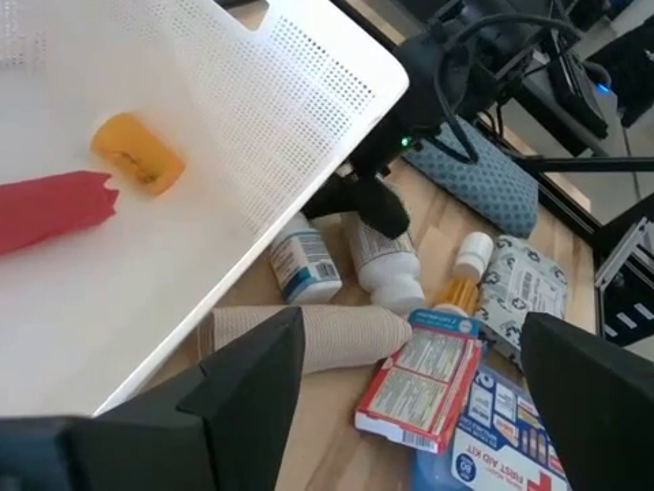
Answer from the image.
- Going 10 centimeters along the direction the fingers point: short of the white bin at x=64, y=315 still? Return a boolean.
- True
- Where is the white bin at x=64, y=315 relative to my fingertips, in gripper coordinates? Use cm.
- Left by 21.5 centimeters, down by 8.4 centimeters and forward by 16.0 centimeters.
